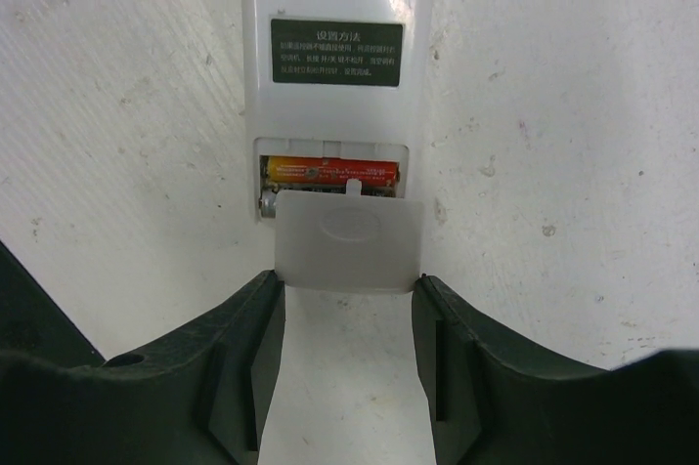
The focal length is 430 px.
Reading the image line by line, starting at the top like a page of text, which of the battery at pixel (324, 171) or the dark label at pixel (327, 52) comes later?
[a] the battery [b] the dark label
a
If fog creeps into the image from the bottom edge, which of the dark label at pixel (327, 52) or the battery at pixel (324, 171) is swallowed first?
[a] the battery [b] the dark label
a
